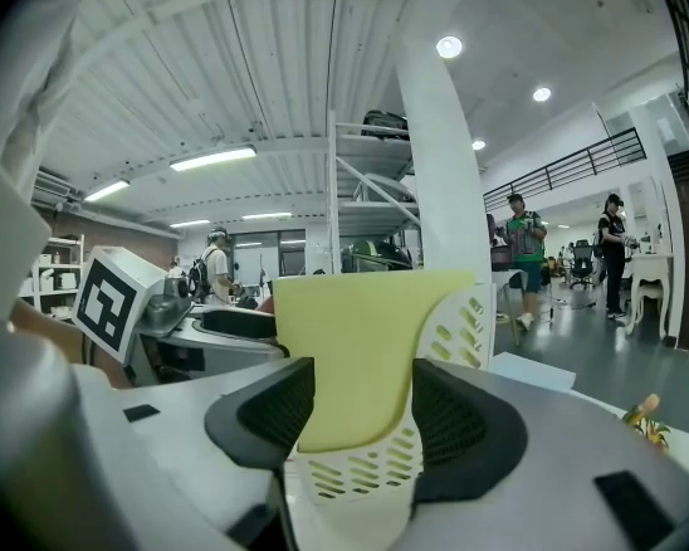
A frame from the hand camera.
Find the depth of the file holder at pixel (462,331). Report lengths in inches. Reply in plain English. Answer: The file holder at pixel (462,331) appears at a camera distance of 7.6 inches.
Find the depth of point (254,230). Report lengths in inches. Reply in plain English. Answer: Point (254,230) appears at a camera distance of 204.9 inches.
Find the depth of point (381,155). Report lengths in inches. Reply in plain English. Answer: Point (381,155) appears at a camera distance of 44.6 inches.
